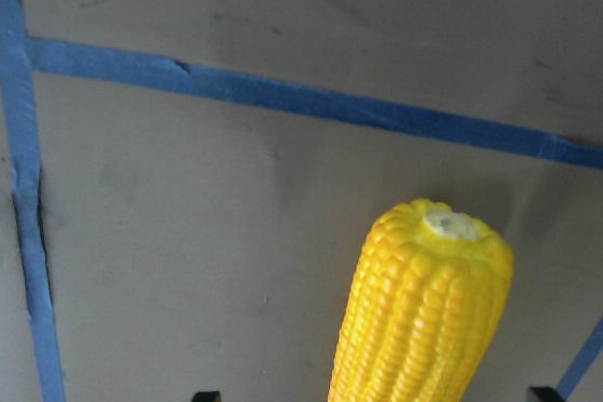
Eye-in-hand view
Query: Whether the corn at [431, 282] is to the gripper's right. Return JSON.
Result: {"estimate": true}
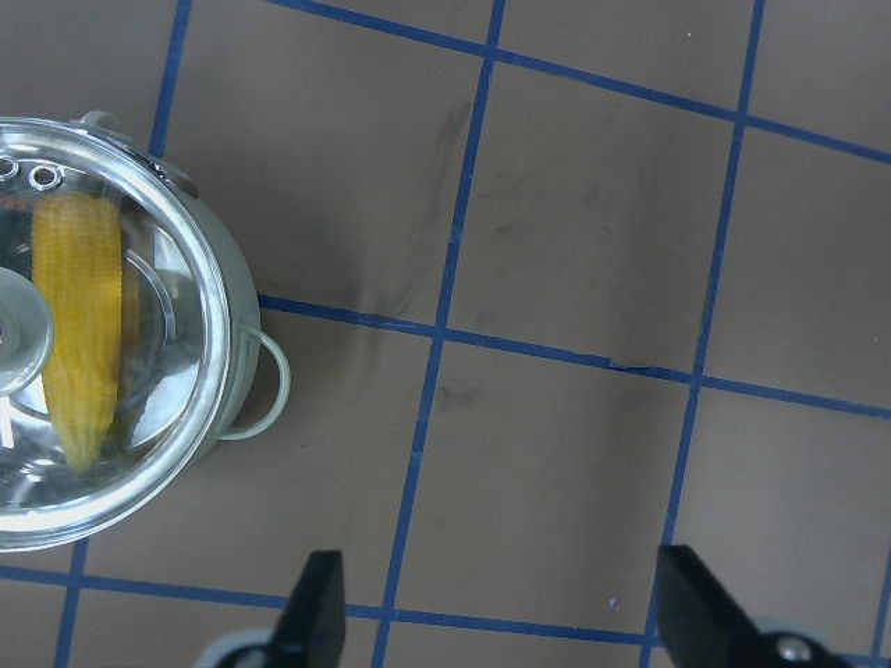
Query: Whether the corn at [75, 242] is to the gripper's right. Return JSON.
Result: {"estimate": false}
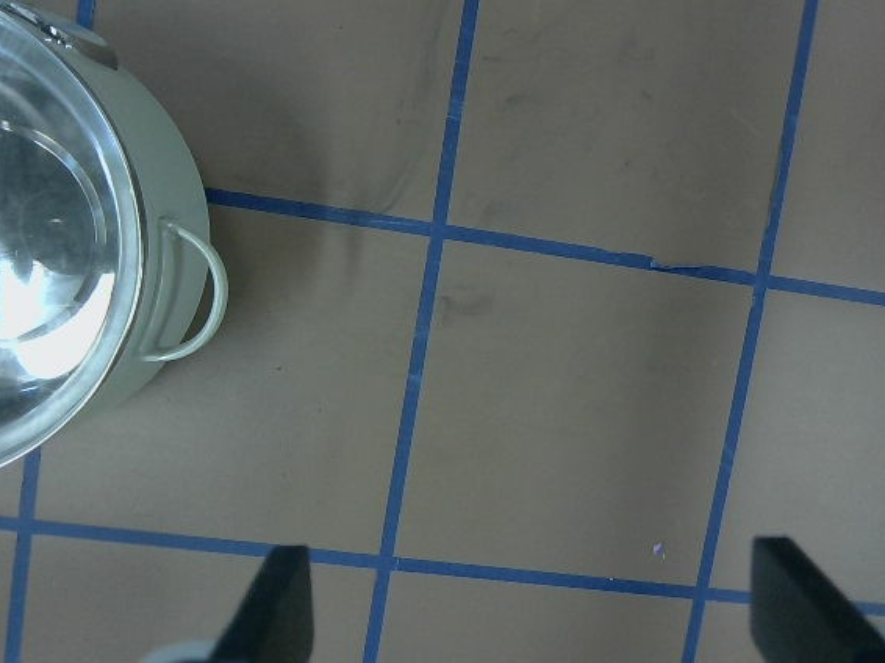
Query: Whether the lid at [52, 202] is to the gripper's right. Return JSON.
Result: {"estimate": false}
